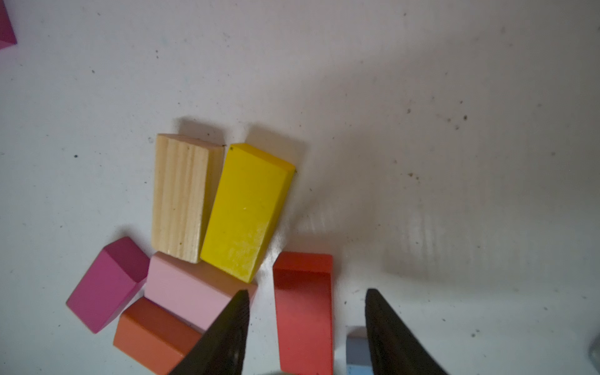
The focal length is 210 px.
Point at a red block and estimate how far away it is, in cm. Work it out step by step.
Location: (303, 311)
Edge pixels: (275, 313), (332, 313)
Size in pixels = 332 - 275 = 57 px
Physical size ≈ 3.1 cm
Depth = focal length × physical size / size in pixels = 210 × 3.1 / 57 = 11.4 cm
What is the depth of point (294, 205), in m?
0.114
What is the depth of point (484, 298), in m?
0.106
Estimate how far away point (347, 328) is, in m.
0.123
